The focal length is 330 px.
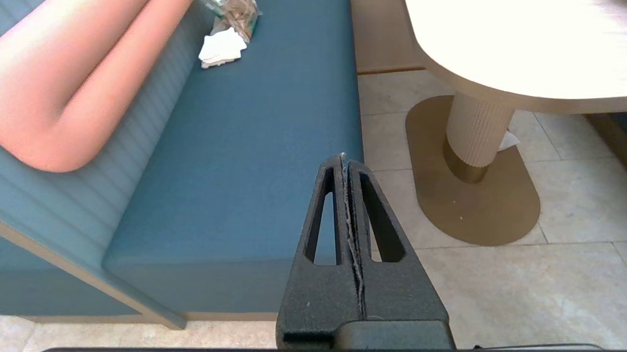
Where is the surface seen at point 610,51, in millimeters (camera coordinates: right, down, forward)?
(338, -142, 371)

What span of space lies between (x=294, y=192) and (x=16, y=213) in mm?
466

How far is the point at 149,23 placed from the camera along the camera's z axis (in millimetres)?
768

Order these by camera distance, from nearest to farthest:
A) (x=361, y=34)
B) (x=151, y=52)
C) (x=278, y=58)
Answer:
(x=151, y=52), (x=278, y=58), (x=361, y=34)

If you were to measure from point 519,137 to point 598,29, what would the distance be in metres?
0.902

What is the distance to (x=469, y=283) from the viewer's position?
35.55 inches

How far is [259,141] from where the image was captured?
2.525 feet

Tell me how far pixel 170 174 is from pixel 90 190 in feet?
0.521

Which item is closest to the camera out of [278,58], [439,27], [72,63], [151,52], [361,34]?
[439,27]

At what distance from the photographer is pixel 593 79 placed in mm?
346

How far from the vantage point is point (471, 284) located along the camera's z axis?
90.0 centimetres

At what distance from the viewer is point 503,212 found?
102.1cm

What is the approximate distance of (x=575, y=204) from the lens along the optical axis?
101.1 centimetres

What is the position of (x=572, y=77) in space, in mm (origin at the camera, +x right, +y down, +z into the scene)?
(280, -107, 351)

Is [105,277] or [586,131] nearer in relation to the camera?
[105,277]

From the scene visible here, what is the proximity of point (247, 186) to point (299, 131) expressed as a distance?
0.189 meters

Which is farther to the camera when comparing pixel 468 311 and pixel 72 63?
pixel 468 311

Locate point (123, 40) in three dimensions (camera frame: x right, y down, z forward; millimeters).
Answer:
(-407, -290, 693)

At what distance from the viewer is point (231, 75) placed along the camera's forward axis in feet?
3.201

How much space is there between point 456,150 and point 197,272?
2.866ft

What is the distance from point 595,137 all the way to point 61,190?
1585 millimetres

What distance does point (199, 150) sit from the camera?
784 mm
